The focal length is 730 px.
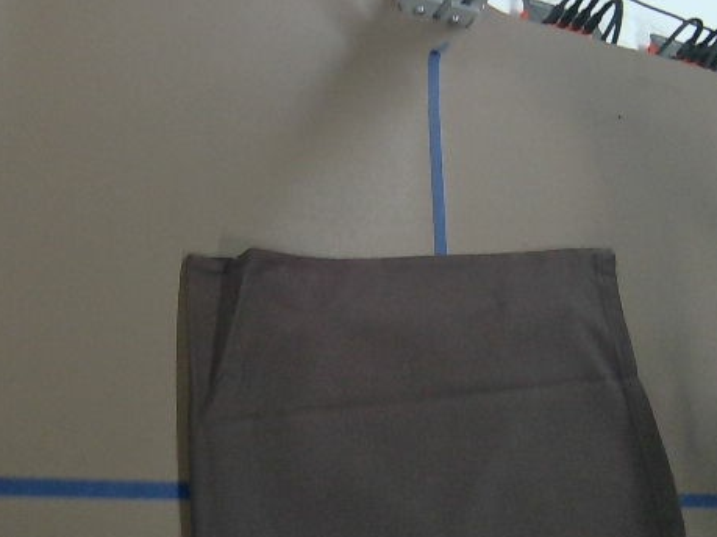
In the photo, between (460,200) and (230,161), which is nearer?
(230,161)

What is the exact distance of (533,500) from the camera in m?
0.500

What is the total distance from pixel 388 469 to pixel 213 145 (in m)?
0.240

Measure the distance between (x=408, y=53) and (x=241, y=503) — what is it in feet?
1.178

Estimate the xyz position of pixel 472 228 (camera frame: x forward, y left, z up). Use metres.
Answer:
(0.549, -0.085, 0.030)

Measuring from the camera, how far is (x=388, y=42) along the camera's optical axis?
1.869ft

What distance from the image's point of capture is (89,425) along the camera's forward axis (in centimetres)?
40.0

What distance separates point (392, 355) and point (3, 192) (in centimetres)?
26.4

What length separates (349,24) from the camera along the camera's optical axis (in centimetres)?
55.9

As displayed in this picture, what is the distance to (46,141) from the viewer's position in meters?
0.437

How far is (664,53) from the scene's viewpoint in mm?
830

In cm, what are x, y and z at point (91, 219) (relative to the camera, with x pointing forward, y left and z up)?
(43.4, 16.3, 3.0)

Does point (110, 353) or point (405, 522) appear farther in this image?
point (405, 522)

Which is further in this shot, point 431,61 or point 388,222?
point 431,61

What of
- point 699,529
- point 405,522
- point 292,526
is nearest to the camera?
point 292,526

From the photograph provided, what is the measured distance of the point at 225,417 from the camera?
429 millimetres

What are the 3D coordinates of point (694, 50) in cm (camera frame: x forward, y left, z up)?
(82.5, -37.3, 24.3)

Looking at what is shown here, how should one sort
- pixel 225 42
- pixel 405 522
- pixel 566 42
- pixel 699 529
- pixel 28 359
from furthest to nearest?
pixel 566 42 > pixel 699 529 > pixel 225 42 > pixel 405 522 > pixel 28 359

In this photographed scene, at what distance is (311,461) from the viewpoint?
0.444 m

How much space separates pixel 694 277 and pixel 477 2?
292 mm

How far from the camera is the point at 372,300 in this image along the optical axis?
0.496m

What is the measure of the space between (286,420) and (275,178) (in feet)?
0.534

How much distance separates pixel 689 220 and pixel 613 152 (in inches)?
3.58
